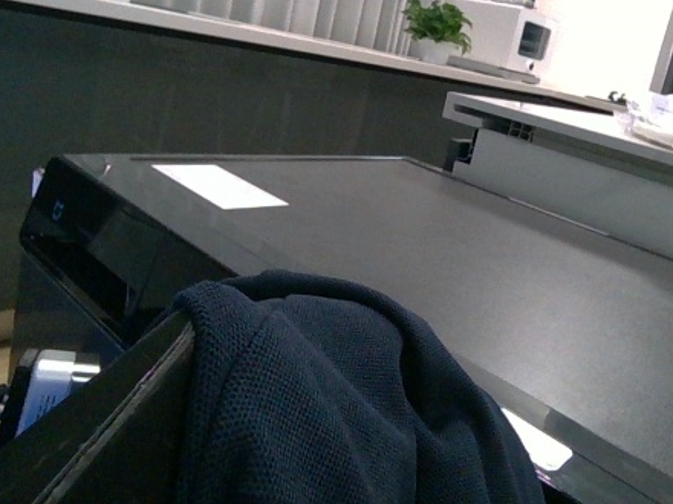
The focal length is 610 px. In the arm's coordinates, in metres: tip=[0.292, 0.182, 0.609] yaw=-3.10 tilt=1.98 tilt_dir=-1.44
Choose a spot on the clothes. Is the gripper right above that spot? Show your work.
Clothes: at (334, 416)
Going straight down, the gripper lands: below the image
Error right in the image ≈ -0.016 m
Error up in the image ≈ -0.012 m (as if seen from straight overhead; perspective puts the point's pixel above the landing spot)
Image right, in the arm's axes = (cos(yaw), sin(yaw)) = (cos(-3.10), sin(-3.10)) = (-0.999, -0.042)
Image up, in the arm's axes = (-sin(yaw), cos(yaw)) = (0.042, -0.999)
Move = error right × image right + error up × image up = -0.016 × (-0.999, -0.042) + (-0.012) × (0.042, -0.999) = (0.015, 0.013) m
New position = tip + move = (0.292, 0.182) + (0.015, 0.013) = (0.307, 0.195) m
Distance to move = √(0.015² + 0.013²) = 0.01985 m
Lined up (within 0.02 m)? 0.01985 < 0.02, so yes
